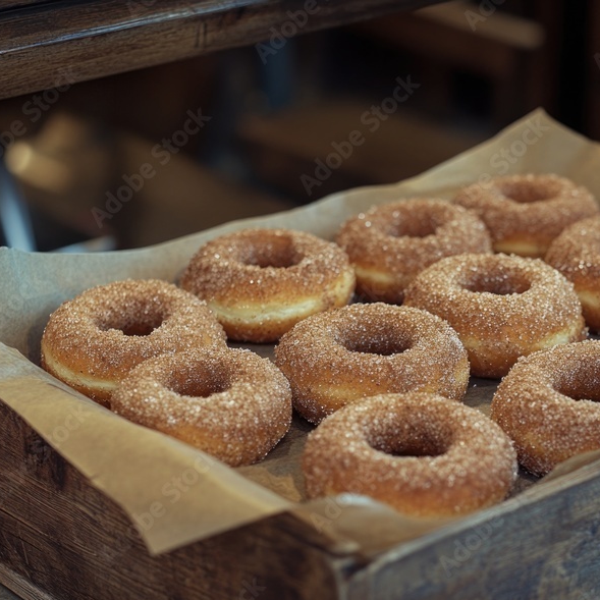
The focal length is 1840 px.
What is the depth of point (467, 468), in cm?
72.9
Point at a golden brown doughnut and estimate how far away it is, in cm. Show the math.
Pixel: (412, 454)
Opposite edges: (306, 448), (515, 462)
Span in the image = sqrt((515 - 306)^2 + (462 - 448)^2) = 209 px
Real span: about 8.5 cm
Distance from the camera = focal length * real span / span in the image = 1840 * 8.5 / 209 = 74.8 cm
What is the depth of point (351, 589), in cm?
64.3
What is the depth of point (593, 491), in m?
0.699
